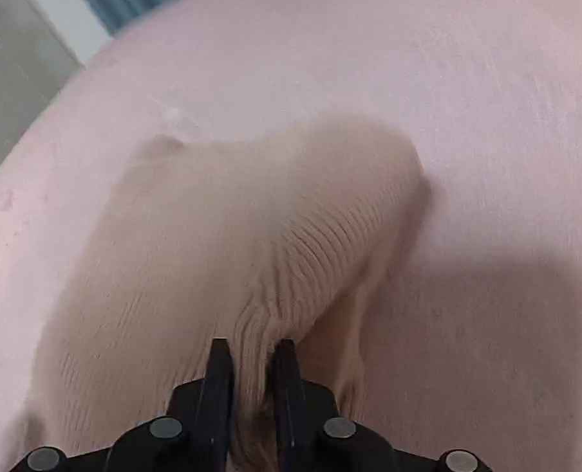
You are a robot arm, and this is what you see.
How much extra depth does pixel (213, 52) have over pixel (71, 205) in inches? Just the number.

5.3

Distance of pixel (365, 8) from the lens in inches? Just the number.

17.9

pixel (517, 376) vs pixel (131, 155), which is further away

pixel (131, 155)

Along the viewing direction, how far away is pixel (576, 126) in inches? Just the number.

8.4

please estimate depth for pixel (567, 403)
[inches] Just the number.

5.0

